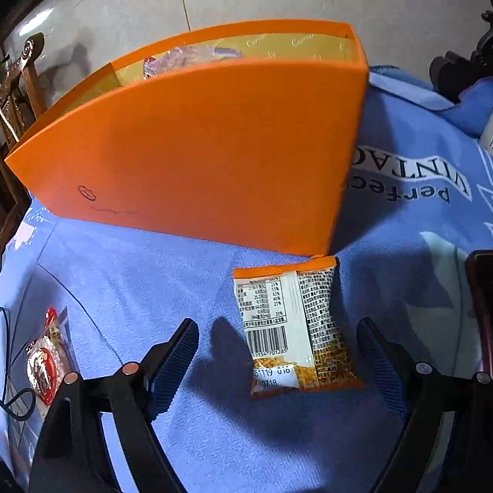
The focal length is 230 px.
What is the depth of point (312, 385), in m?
0.10
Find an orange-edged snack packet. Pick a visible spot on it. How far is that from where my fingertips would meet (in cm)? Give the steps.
Where the fingertips would meet: pixel (280, 322), depth ~ 12.9 cm
Orange-edged snack packet: pixel (296, 326), depth ~ 11.3 cm
Forward = object depth - fingertip depth = 11.3 - 12.9 = -1.6 cm
Right of the fingertips ~ 0.8 cm
Down from the fingertips ~ -0.2 cm
Distance = sqrt(forward**2 + right**2 + down**2) = sqrt((-1.6)**2 + 0.8**2 + (-0.2)**2) = 1.8 cm
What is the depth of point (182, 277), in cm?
14.8
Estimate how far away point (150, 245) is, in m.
0.16
